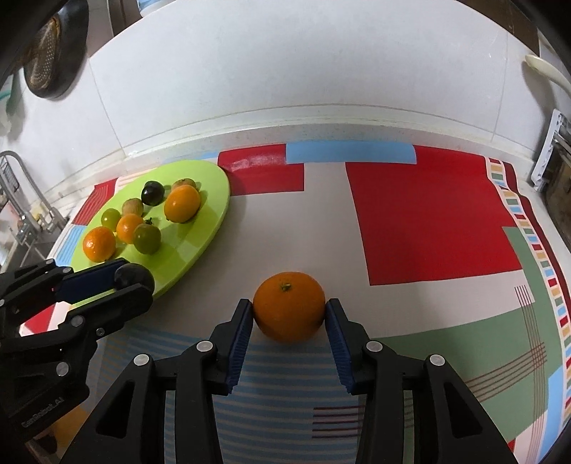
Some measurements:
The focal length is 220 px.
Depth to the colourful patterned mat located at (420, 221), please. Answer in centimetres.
17.0 centimetres.
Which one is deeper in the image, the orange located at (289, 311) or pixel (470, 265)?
Pixel (470, 265).
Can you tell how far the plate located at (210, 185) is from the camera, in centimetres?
20.7 centimetres.
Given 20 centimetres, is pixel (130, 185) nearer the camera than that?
Nope.
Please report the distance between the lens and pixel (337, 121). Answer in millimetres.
222 millimetres.
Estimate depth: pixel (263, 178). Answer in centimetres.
22.7 centimetres.
